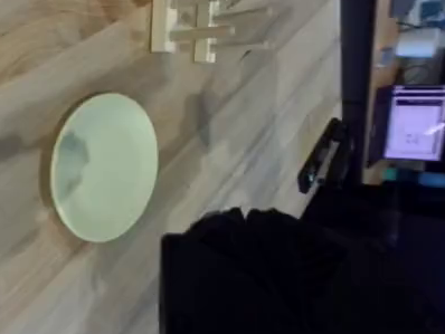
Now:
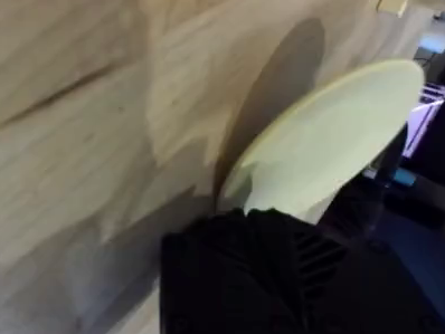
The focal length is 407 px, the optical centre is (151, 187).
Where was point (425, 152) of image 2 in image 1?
out of view
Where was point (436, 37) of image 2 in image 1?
[416, 44]
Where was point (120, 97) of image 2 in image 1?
out of view
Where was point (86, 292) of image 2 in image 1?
out of view
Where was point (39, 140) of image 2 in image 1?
out of view
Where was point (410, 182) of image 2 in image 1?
out of view
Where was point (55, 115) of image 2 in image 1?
out of view
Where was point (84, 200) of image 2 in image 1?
out of view
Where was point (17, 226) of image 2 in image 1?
out of view
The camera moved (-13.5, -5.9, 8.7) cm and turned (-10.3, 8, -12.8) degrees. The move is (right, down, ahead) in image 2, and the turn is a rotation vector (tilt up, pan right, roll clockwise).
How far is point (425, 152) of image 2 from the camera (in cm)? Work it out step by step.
Same point in image 1: out of view, so can't triangulate
Estimated depth ≈ 195.0 cm
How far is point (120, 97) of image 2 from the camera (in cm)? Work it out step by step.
Same point in image 1: out of view, so can't triangulate
Estimated depth ≈ 10.0 cm
